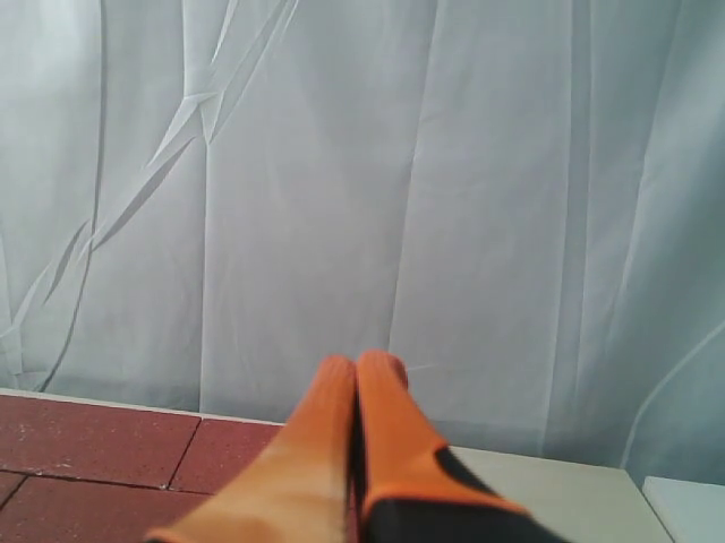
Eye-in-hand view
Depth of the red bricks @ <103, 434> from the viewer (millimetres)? That's 588 mm.
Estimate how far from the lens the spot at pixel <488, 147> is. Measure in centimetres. Close to 66.3 cm.
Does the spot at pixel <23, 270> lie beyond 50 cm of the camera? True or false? true
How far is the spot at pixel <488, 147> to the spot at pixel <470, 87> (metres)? roughly 0.073 m
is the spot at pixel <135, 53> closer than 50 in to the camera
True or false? true
